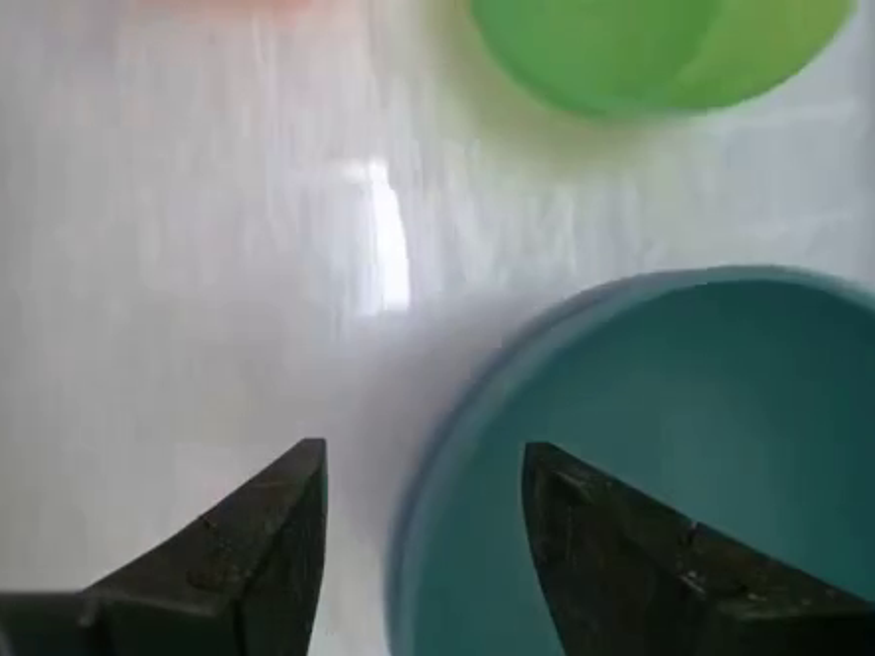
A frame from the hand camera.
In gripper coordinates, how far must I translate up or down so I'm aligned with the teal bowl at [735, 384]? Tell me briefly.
It's 3.0 centimeters down.
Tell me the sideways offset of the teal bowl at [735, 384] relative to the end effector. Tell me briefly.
About 11.8 centimeters right, I think.
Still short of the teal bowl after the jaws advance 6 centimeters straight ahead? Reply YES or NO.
YES
